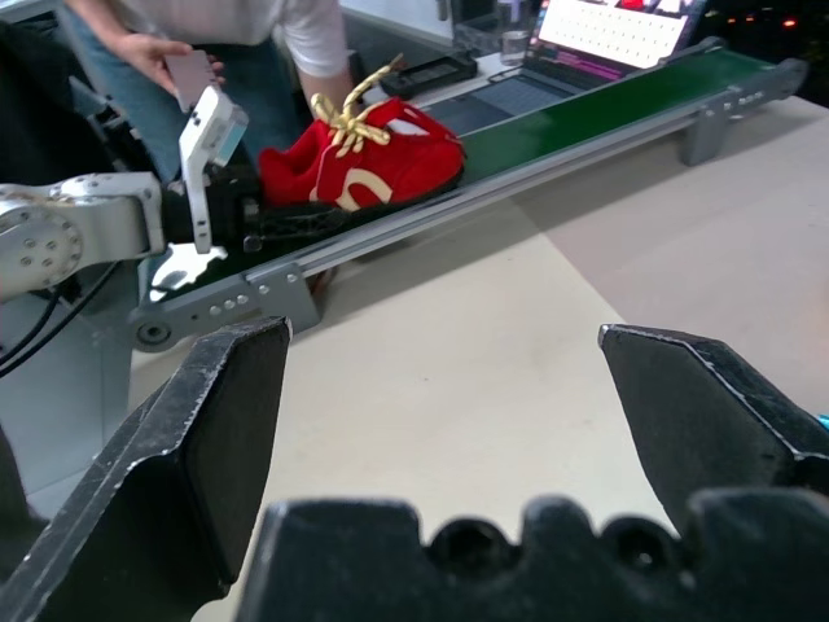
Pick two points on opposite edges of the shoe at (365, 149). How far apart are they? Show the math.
Real size ≈ 15.3 cm
Opposite edges: (265, 191), (434, 121)
Size in the image = sqrt((434 - 265)^2 + (191 - 121)^2) = 183 px
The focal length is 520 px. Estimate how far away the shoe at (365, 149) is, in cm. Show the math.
Depth = focal length * real size / size in the image = 520 * 15.3 / 183 = 43.5 cm
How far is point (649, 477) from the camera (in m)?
0.09
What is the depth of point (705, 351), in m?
0.08
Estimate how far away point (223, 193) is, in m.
0.39
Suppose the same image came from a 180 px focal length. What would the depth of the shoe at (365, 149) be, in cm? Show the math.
Depth = focal length * real size / size in the image = 180 * 15.3 / 183 = 15.0 cm
